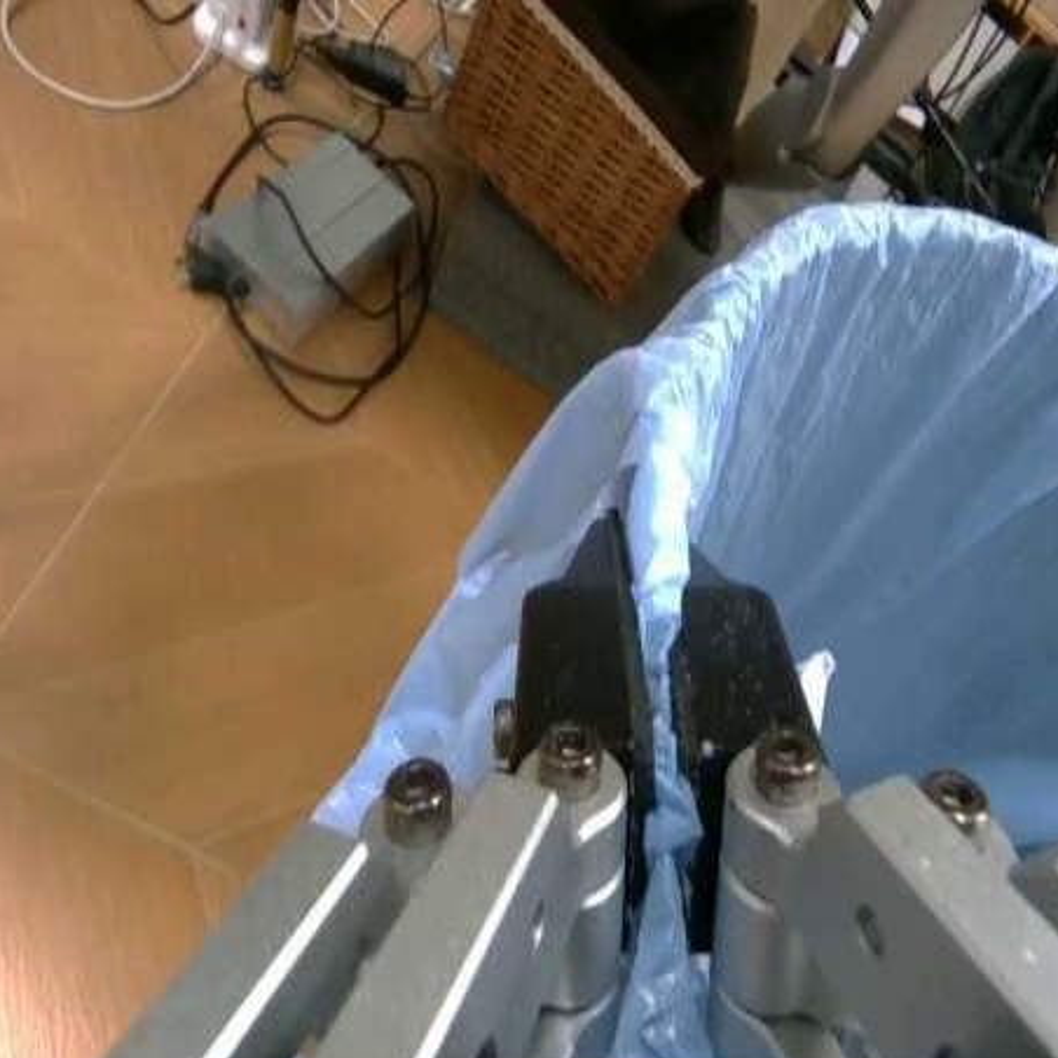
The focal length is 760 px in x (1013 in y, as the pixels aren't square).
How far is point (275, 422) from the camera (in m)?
0.829
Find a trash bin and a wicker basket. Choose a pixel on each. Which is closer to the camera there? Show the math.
Trash bin: pixel (1007, 492), depth ≈ 21.8 cm
Wicker basket: pixel (544, 122), depth ≈ 90.0 cm
Depths: 21.8 < 90.0
Answer: trash bin
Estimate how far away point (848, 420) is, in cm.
20.5
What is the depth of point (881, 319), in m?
0.190
